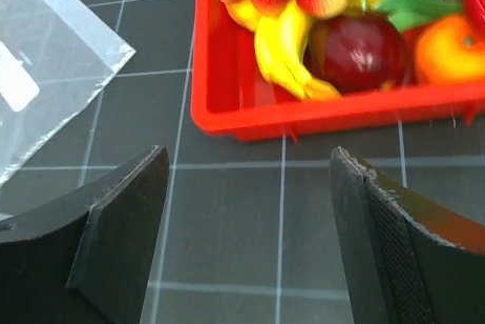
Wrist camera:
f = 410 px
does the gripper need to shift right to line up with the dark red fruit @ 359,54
Yes.
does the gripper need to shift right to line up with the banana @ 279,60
Yes.
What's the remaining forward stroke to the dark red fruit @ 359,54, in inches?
About 6.2 in.
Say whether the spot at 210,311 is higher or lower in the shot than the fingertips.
Lower.
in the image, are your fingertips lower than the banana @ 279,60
Yes.
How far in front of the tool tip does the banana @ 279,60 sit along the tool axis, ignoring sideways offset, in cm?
About 18.0 cm.
